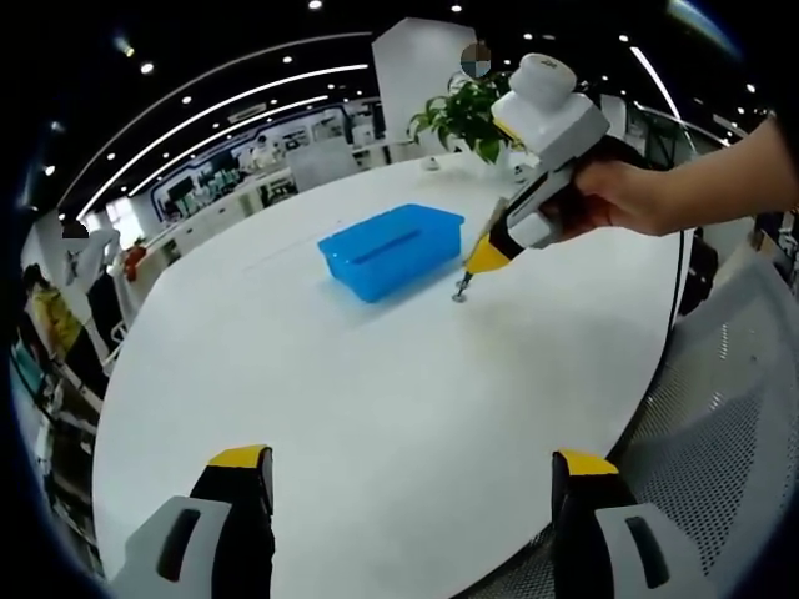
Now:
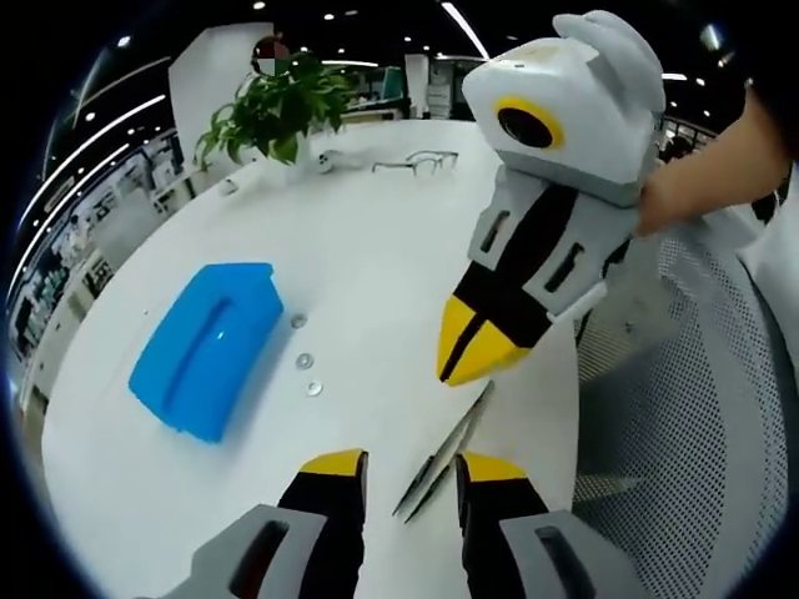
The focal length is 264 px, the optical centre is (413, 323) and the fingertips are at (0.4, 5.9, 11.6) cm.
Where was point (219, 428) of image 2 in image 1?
[376, 297]
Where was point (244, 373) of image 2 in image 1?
[414, 275]
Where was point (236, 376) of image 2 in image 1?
[408, 273]
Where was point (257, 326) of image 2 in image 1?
[438, 251]
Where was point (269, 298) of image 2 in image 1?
[452, 241]
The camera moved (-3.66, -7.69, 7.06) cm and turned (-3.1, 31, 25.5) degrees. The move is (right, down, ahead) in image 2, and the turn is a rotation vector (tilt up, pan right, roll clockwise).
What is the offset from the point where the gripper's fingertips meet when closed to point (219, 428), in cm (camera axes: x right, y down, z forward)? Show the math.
Match in image 1: (376, 297)
Lens distortion: too large to triangulate
Depth by eye: about 15.9 cm
Right of the camera: about -15.9 cm
Down from the camera: about 8.6 cm
From the fingertips = (right, down, depth) - fingertips = (-15.9, 8.6, 15.9) - (0.4, 5.9, 11.6) = (-16.3, 2.7, 4.3) cm
Between the fingers? no
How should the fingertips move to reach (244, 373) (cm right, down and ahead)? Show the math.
Match in image 1: (414, 275)
Lens distortion: too large to triangulate
Depth by eye: about 19.4 cm
Right of the camera: about -14.9 cm
Down from the camera: about 4.4 cm
From the fingertips = (right, down, depth) - fingertips = (-14.9, 4.4, 19.4) - (0.4, 5.9, 11.6) = (-15.3, -1.5, 7.8) cm
Between the fingers? no
